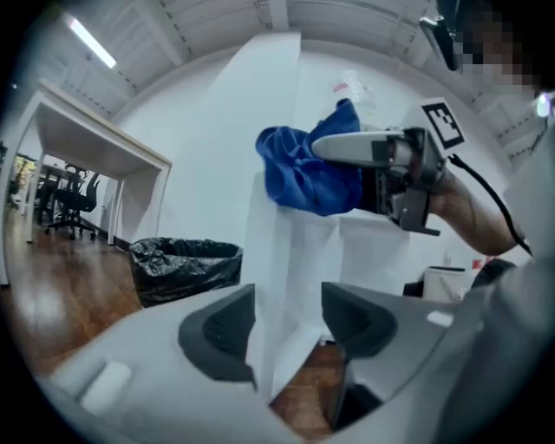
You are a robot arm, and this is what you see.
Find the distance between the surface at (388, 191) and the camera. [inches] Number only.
5.0

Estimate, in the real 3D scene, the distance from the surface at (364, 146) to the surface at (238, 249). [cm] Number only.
34.2

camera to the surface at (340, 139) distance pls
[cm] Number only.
10.2

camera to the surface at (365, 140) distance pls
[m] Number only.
0.094

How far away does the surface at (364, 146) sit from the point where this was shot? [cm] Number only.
9.6

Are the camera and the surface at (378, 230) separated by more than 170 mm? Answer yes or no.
Yes

